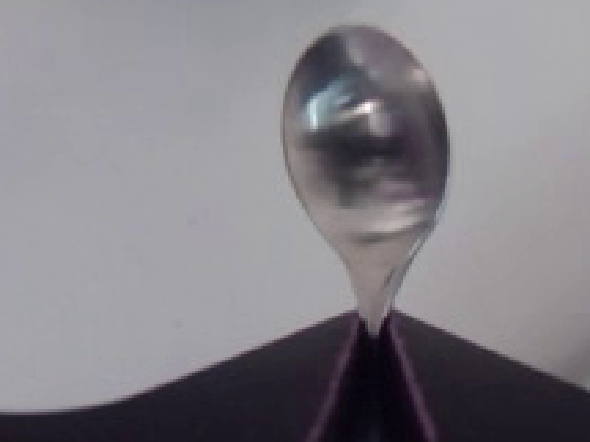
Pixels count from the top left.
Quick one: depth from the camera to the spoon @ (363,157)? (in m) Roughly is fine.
0.09
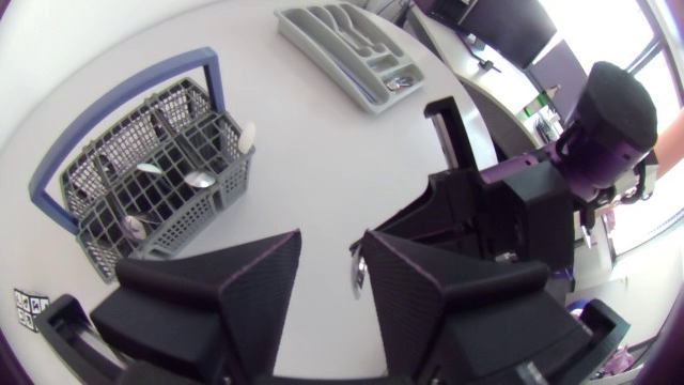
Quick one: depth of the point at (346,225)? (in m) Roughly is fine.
0.38
